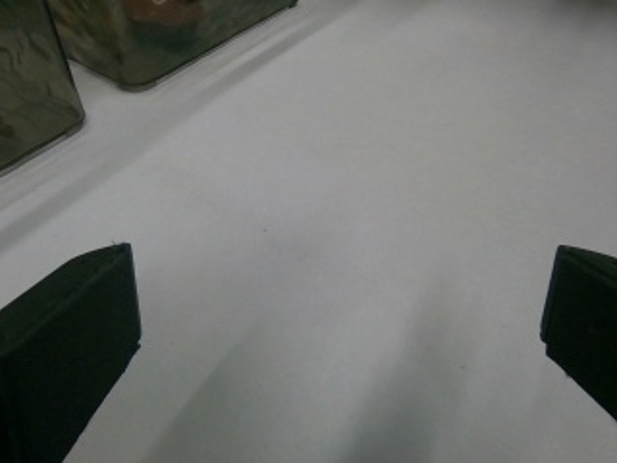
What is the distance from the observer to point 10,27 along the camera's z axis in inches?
5.39

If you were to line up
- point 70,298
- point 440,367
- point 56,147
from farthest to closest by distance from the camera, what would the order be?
point 56,147 → point 440,367 → point 70,298

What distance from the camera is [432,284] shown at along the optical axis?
0.493ft

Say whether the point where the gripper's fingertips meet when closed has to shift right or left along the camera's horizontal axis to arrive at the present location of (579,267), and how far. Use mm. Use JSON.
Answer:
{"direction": "right", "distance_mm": 40}

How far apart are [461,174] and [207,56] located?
147mm

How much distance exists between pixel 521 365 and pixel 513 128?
0.13m

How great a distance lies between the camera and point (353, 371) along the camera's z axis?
0.13 metres

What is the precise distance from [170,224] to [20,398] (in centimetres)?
10.4

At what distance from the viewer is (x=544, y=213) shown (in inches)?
7.08

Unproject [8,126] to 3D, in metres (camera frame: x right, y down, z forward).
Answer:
(-0.111, -0.039, 0.152)

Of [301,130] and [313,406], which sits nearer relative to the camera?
[313,406]

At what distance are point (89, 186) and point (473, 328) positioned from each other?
150 mm

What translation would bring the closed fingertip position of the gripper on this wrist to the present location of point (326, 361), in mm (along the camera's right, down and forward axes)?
(-2, 32, 14)

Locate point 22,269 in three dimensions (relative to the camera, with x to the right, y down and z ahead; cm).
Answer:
(-9.4, 1.2, 13.6)

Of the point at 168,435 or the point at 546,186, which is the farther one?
the point at 546,186

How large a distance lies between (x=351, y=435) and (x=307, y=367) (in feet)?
0.07

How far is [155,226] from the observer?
15.2 cm

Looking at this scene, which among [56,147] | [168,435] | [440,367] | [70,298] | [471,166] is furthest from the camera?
[471,166]

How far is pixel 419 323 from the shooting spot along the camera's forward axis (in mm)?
140

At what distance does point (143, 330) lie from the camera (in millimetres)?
127

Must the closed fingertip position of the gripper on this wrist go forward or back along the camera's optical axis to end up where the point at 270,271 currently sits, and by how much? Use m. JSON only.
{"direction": "forward", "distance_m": 0.033}

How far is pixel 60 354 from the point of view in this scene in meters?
0.06

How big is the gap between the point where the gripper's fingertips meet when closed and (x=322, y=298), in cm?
3.2

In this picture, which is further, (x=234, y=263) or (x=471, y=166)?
(x=471, y=166)

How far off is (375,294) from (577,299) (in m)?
0.07

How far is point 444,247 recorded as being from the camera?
0.16 metres

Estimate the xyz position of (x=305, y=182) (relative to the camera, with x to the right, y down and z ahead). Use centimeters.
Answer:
(-0.1, -2.1, 17.5)
